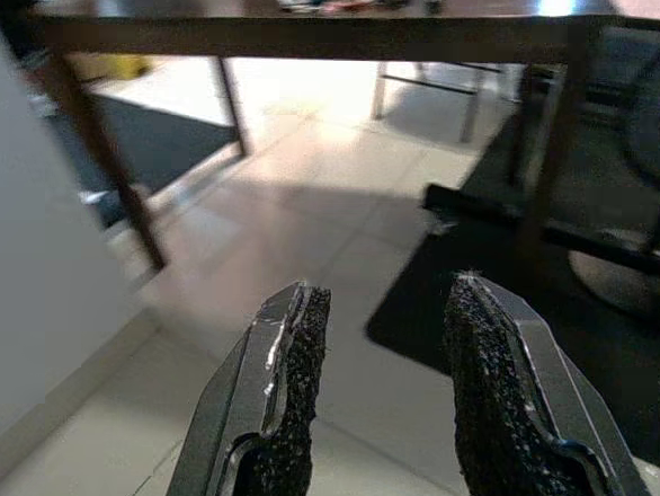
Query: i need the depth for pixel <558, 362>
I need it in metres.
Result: 0.073 m
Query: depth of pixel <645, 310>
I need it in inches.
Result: 37.3 in
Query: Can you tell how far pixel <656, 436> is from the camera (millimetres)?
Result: 790 mm
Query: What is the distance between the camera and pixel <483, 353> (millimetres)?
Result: 80 mm
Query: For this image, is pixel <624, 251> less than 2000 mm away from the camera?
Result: yes
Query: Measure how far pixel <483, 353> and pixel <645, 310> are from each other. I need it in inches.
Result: 42.5 in
